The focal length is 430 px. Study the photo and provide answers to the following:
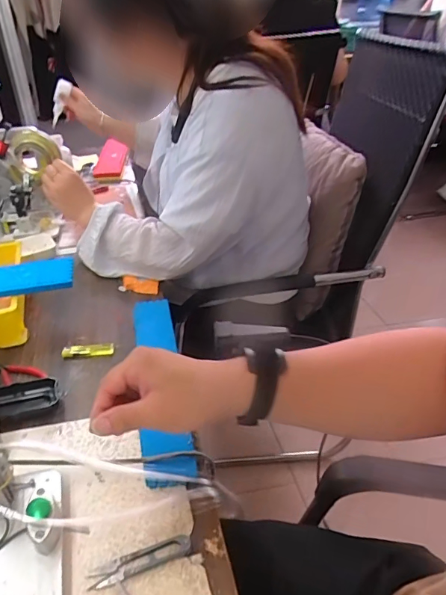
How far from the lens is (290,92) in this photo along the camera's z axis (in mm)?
777

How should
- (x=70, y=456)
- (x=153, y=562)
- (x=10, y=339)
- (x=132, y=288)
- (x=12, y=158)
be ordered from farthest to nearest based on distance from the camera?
(x=12, y=158), (x=132, y=288), (x=10, y=339), (x=70, y=456), (x=153, y=562)

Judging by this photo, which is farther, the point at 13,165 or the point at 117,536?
the point at 13,165

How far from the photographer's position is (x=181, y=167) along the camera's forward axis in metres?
0.758

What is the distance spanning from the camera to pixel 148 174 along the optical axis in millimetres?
1026

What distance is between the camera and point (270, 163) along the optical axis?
0.826 meters

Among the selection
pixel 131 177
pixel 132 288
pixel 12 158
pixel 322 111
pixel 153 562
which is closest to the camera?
pixel 153 562

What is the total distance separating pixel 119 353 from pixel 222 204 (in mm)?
297

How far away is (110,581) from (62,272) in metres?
0.458

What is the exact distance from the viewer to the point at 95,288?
785 millimetres

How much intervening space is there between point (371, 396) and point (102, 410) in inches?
9.65

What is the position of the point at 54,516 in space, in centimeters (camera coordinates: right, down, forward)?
(-16.2, 21.0, 37.7)

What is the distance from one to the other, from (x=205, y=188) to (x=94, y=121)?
1.843 feet

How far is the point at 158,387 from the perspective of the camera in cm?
36.7

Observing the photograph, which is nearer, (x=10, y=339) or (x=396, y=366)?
(x=396, y=366)

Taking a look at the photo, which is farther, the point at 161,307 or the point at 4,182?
the point at 4,182

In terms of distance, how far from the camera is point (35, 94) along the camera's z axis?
2004 mm

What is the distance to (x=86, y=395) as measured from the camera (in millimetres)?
571

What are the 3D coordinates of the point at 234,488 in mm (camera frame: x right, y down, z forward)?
(28, 536, 1174)

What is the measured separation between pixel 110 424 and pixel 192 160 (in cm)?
51.3

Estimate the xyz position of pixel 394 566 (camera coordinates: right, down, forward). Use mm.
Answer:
(188, 303, 487)

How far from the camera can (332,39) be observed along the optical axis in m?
1.717

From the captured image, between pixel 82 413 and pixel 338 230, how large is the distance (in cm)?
71.4
